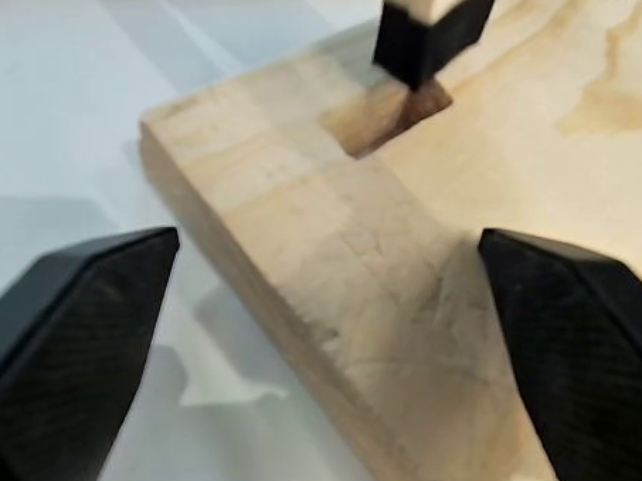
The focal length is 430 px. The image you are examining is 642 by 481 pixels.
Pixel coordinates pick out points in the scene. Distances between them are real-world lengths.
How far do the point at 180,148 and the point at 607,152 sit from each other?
0.397ft

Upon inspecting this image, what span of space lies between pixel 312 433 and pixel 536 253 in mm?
73

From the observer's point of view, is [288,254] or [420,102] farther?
[420,102]

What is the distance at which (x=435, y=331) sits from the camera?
9.1 centimetres

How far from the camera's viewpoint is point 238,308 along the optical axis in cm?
12.1

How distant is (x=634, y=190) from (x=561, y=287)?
7.7 cm

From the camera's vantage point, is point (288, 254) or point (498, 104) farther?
point (498, 104)

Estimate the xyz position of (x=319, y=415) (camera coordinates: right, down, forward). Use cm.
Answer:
(0.0, 4.6, 11.6)

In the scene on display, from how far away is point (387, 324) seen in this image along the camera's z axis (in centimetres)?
9.2

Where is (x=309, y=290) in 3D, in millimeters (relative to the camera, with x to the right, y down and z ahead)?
(-2, 11, 93)

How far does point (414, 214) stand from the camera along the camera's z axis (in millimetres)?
100

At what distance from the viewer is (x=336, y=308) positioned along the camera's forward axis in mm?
92

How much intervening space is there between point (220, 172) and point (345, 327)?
0.046 metres

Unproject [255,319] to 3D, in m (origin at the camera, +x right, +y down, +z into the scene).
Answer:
(-0.018, 0.022, 0.118)

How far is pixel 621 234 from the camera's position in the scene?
0.384ft

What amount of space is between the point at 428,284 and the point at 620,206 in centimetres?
6.8

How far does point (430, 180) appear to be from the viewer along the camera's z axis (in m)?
0.106

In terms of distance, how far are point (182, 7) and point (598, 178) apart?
0.500ft

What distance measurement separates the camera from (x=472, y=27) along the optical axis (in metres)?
0.117

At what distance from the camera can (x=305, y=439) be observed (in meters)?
0.114
